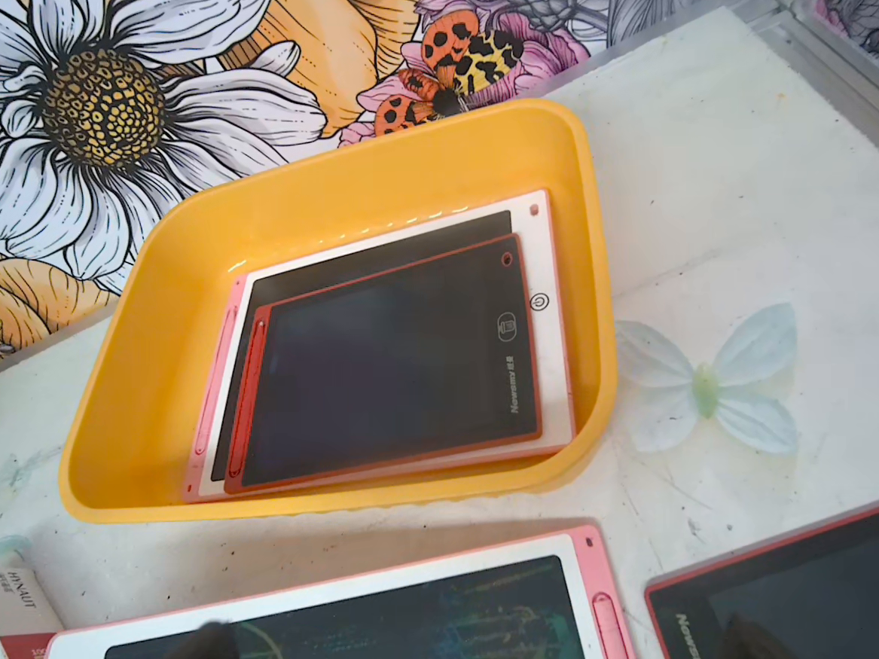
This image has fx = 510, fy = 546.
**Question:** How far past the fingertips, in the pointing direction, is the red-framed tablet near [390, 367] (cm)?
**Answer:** 25.0 cm ahead.

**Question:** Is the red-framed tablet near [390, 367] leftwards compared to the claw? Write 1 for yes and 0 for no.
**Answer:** 1

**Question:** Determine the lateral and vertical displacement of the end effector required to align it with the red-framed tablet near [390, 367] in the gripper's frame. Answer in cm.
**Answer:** It's 6.6 cm to the left and 7.8 cm down in the gripper's frame.

